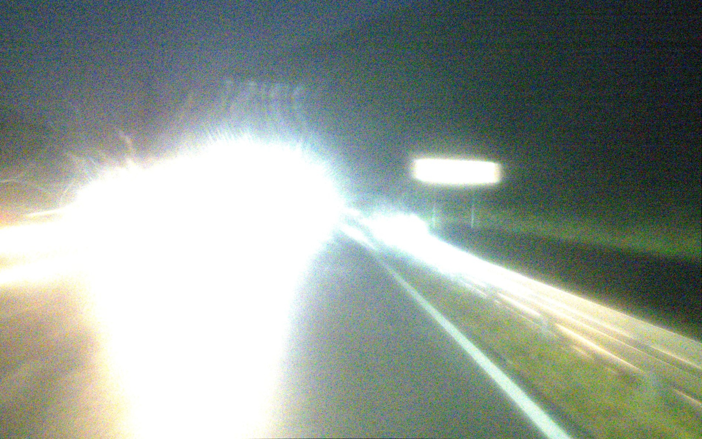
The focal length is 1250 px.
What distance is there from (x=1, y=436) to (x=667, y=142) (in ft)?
56.0

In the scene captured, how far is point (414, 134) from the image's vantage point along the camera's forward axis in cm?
3341

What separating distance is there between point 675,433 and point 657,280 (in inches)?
355

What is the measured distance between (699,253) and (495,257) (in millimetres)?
10925

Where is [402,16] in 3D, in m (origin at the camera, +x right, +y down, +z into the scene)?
(1.43, -5.22, 33.11)

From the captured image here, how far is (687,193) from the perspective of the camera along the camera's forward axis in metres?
20.6

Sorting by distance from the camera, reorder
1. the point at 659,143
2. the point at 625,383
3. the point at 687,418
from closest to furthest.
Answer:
1. the point at 687,418
2. the point at 625,383
3. the point at 659,143

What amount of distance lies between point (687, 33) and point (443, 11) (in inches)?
331

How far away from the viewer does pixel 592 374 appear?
9.99 metres

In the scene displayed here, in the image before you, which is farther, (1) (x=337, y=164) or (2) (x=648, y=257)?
(1) (x=337, y=164)

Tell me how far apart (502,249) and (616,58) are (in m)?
6.71

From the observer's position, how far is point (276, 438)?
26.0 feet

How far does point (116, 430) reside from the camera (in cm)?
812

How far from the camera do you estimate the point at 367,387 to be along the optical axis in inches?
398

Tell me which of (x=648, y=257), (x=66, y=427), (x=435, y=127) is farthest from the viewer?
(x=435, y=127)

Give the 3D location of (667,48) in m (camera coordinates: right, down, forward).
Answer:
(6.26, -3.25, 24.61)

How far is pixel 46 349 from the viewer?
40.4ft

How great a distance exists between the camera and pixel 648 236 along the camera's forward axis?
63.4 feet

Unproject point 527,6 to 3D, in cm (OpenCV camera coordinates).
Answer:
(469, -542, 3278)

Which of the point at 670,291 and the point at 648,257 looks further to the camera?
the point at 648,257

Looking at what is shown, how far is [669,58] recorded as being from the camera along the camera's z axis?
85.8 feet

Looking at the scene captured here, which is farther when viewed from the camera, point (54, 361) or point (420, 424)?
point (54, 361)

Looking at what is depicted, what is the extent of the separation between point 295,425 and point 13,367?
382cm
